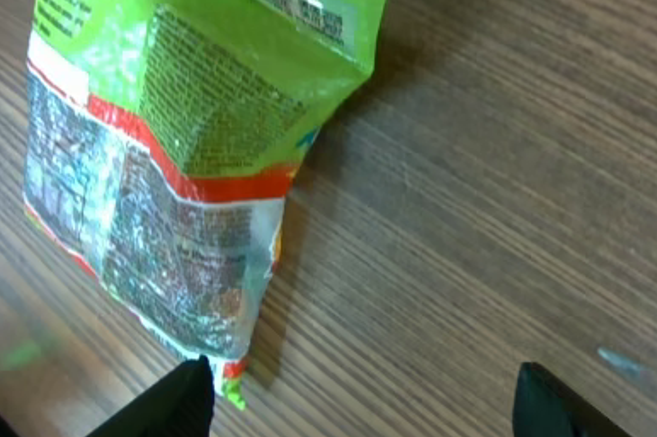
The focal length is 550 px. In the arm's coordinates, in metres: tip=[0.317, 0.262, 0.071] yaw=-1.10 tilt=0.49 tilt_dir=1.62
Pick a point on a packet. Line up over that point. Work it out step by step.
Packet: pixel (203, 45)
Going straight down, the gripper lands at: (482, 243)
Error right in the picture ≈ -0.074 m
Error up in the picture ≈ 0.058 m
Picture right, in the arm's axes = (cos(yaw), sin(yaw)) = (cos(-1.10), sin(-1.10)) = (0.454, -0.891)
Picture up, in the arm's axes = (-sin(yaw), cos(yaw)) = (0.891, 0.454)
Move = error right * picture right + error up * picture up = -0.074 * (0.454, -0.891) + 0.058 * (0.891, 0.454) = (0.018, 0.092) m
New position = tip + move = (0.317, 0.262) + (0.018, 0.092) = (0.335, 0.354) m
Length of the move = sqrt(0.018^2 + 0.092^2) = 0.094 m
Already lined up (within 0.02 m)? 0.094 >= 0.02, so no
